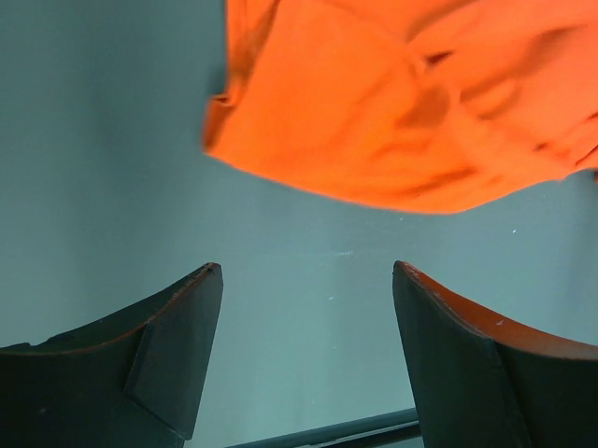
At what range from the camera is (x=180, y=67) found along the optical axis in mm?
238

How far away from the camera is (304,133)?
0.873 ft

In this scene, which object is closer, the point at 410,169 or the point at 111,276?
the point at 111,276

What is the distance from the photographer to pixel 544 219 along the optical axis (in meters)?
0.365

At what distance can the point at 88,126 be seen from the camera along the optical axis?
0.766ft

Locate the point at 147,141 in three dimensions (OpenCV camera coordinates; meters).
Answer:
(-0.106, -0.056, 0.246)

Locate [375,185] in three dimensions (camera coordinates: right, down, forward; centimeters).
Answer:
(5.8, -3.2, 29.7)

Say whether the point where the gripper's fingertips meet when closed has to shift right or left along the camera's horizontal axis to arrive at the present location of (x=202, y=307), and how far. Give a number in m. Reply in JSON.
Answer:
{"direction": "left", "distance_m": 0.035}

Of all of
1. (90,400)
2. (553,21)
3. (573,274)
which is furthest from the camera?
(573,274)

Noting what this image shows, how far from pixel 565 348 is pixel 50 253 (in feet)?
0.946

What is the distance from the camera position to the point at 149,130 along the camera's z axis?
0.801 ft

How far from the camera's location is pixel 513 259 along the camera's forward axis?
368 millimetres

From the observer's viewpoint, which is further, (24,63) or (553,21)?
(553,21)

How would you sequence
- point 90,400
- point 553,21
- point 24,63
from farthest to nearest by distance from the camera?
point 553,21 > point 24,63 > point 90,400

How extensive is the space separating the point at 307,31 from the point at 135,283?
8.60 inches

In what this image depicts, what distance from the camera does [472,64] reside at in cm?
29.1

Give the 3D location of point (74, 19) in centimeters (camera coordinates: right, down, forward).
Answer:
(-13.7, -12.3, 21.6)

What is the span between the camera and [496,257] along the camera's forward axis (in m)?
0.361

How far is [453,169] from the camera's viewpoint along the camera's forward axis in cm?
30.6

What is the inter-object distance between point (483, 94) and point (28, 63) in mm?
325

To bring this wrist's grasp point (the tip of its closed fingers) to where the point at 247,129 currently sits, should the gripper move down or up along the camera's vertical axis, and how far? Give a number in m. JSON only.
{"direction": "up", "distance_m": 0.085}

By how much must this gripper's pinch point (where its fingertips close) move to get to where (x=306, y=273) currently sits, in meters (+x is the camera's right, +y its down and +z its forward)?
(0.001, 0.022, 0.159)

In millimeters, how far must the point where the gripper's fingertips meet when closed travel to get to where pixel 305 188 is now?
143

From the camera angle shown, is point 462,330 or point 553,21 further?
point 553,21

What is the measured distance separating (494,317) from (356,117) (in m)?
0.208

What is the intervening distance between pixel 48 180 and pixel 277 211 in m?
0.156

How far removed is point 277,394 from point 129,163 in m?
0.236
